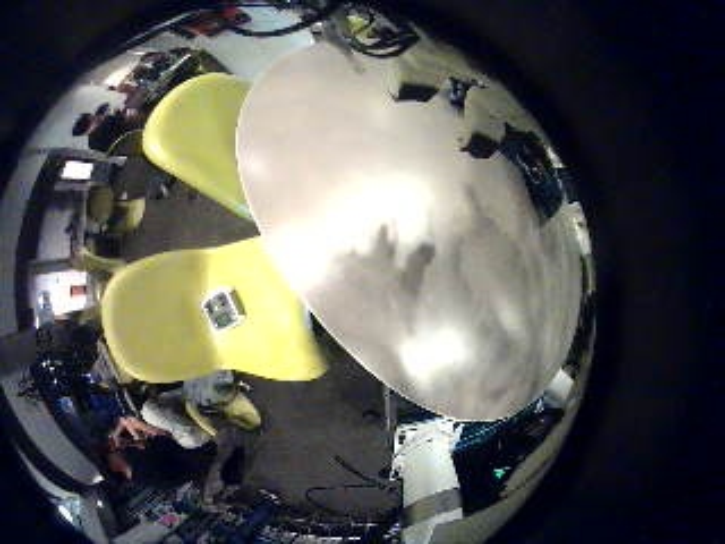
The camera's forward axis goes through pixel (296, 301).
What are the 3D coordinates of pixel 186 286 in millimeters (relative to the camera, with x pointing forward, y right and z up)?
(569, -403, 57)

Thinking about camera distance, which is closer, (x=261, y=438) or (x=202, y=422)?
(x=202, y=422)

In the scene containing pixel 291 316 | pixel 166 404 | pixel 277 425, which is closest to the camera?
pixel 291 316

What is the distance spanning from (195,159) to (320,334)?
0.89m

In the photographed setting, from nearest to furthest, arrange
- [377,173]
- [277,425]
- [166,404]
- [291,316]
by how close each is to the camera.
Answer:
[377,173], [291,316], [166,404], [277,425]

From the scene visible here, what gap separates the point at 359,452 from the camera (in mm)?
989

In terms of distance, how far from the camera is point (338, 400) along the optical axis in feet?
3.31

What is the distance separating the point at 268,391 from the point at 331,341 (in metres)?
0.64

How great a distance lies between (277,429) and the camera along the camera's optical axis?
1.20 meters

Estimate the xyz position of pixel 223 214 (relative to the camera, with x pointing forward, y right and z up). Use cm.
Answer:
(116.6, -55.4, 68.1)

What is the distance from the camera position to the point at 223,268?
0.60 meters

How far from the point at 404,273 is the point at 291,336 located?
0.44 m

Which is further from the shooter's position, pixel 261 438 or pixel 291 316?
pixel 261 438

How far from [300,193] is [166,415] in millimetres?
1213

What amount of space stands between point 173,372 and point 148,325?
184 millimetres

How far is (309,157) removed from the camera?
6.17 inches

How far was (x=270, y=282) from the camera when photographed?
54.8 cm

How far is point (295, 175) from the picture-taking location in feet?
0.54

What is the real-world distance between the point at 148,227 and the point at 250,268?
2048 mm

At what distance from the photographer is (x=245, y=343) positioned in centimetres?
60.3

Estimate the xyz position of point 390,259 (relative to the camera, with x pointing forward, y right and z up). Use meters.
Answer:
(0.148, 0.093, 0.041)

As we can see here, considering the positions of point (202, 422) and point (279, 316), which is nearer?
point (279, 316)

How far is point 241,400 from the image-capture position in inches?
46.33
